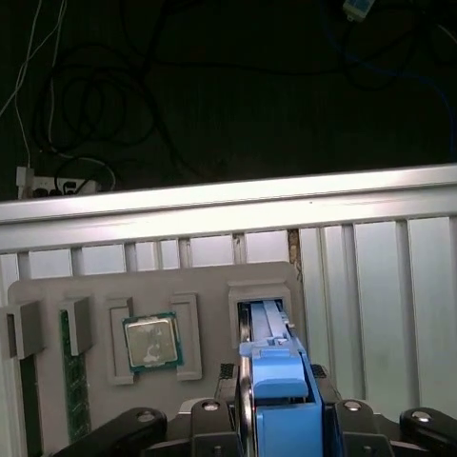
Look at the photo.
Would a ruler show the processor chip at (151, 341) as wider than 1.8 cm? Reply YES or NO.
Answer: YES
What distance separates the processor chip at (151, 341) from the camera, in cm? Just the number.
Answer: 25.7
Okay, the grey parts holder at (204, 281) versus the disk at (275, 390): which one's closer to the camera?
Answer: disk
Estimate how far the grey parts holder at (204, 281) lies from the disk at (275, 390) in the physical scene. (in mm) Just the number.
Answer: 155
